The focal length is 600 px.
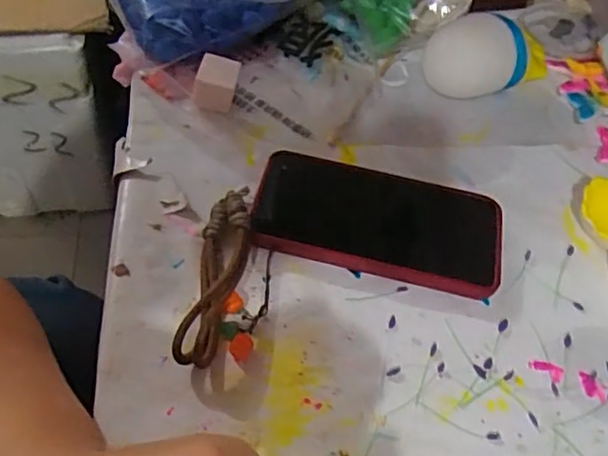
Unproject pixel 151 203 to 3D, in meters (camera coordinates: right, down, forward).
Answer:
(-0.105, -0.017, 0.406)

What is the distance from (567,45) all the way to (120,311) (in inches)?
18.54

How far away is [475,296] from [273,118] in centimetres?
20.8

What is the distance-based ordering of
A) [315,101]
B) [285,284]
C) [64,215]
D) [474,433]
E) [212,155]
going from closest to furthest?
[474,433]
[285,284]
[212,155]
[315,101]
[64,215]

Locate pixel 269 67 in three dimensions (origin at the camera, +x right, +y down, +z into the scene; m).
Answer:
(-0.030, -0.138, 0.514)

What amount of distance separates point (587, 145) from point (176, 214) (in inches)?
13.00

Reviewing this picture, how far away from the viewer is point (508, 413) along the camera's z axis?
0.347m

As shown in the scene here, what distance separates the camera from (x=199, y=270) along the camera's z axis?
1.242 ft

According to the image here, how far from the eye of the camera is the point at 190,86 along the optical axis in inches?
19.27

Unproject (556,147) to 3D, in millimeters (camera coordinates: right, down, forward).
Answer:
(203, -65, 491)

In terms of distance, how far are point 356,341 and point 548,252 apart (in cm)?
15.9

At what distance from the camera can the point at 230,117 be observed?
471mm

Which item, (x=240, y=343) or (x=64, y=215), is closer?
(x=240, y=343)

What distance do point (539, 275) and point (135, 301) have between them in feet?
0.875

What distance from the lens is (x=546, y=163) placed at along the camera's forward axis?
0.481 metres

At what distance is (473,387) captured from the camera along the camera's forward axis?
1.165ft

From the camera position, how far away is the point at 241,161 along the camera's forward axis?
443 mm

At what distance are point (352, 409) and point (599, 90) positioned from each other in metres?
0.358

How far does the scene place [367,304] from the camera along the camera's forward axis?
1.250 ft

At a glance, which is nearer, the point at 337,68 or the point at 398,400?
the point at 398,400

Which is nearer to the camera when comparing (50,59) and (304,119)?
(304,119)

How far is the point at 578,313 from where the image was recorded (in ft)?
1.300

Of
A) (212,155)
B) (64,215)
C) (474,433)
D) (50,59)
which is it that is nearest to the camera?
(474,433)
